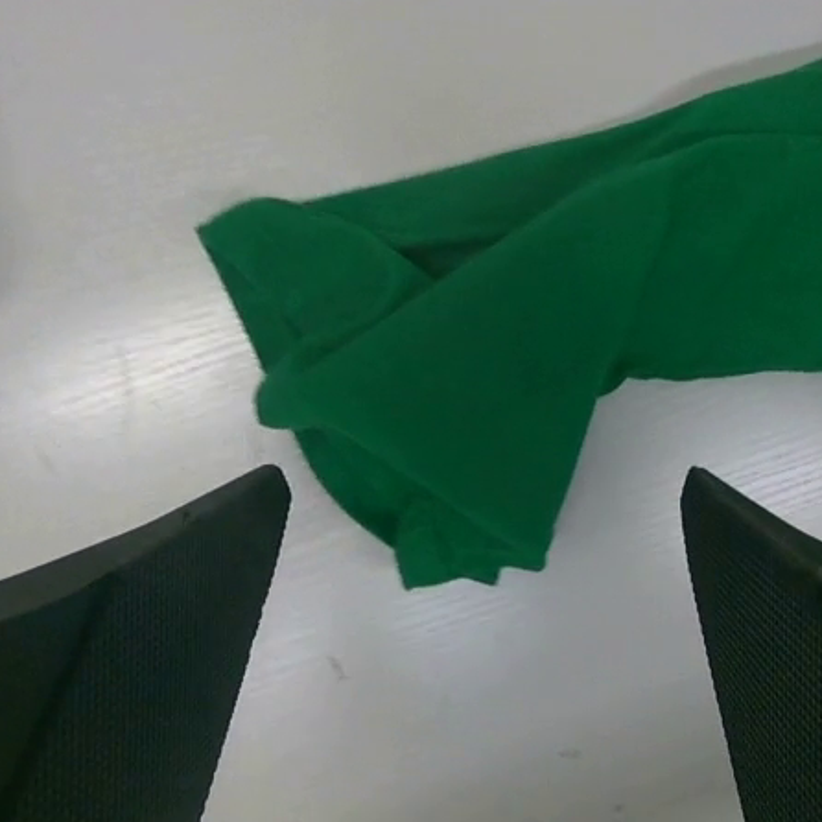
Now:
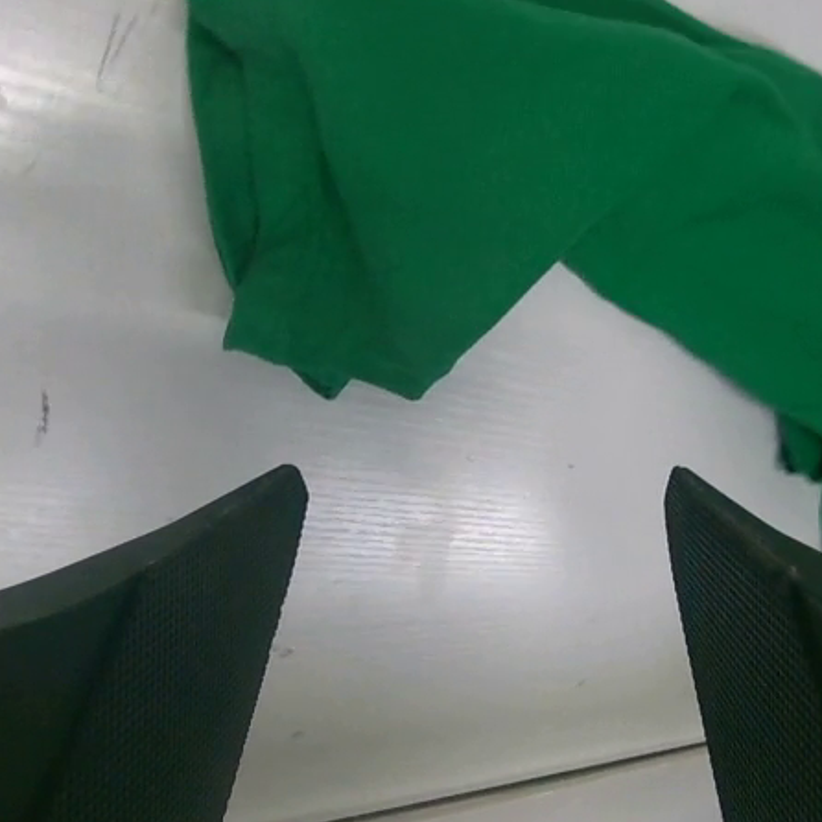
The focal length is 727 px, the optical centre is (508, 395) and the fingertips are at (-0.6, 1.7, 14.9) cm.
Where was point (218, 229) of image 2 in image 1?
[362, 520]
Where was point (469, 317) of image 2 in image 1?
[540, 496]
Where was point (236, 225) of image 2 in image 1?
[372, 511]
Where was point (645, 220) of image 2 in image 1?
[680, 311]
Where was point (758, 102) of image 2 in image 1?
[710, 162]
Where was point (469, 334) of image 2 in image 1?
[549, 506]
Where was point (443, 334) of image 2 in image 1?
[523, 520]
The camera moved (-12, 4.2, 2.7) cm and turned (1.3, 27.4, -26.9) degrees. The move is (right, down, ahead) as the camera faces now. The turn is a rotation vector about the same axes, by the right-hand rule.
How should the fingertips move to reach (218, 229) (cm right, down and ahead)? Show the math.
Match in image 1: (362, 520)
Lens distortion: small
With the camera's turn undone = (362, 520) rotated by (-1.3, -27.4, 26.9) degrees = (-126, 375)
Parallax in x = -126 - 218 = -344 px
Pixels from centre = -126 - 508 = -634 px
Depth = (focal length * move right - pixels from centre * move ahead) / parallax = (727 * (-12) - (-634) * 2.7) / (-344) = (-8724 - (-1711.8)) / (-344) = -7012.2 / (-344) = 20.4 cm
Right of the camera = (x - centre x) * depth / focal length = (218 - 508) * 20.4 / 727 = -8.1 cm
Down from the camera = (y - centre y) * depth / focal length = (229 - 395) * 20.4 / 727 = -4.7 cm
Offset = (right, down, depth) - fingertips = (-8.1, -4.7, 20.4) - (-0.6, 1.7, 14.9) = (-7.5, -6.4, 5.5) cm
Between the fingers? no
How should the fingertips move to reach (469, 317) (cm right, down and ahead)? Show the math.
Match in image 1: (540, 496)
Lens distortion: small
With the camera's turn undone = (540, 496) rotated by (-1.3, -27.4, 26.9) degrees = (122, 441)
Parallax in x = 122 - 469 = -347 px
Pixels from centre = 122 - 508 = -386 px
Depth = (focal length * move right - pixels from centre * move ahead) / parallax = (727 * (-12) - (-386) * 2.7) / (-347) = (-8724 - (-1042.2)) / (-347) = -7681.8 / (-347) = 22.1 cm
Right of the camera = (x - centre x) * depth / focal length = (469 - 508) * 22.1 / 727 = -1.2 cm
Down from the camera = (y - centre y) * depth / focal length = (317 - 395) * 22.1 / 727 = -2.4 cm
Offset = (right, down, depth) - fingertips = (-1.2, -2.4, 22.1) - (-0.6, 1.7, 14.9) = (-0.6, -4.1, 7.2) cm
Between the fingers? no
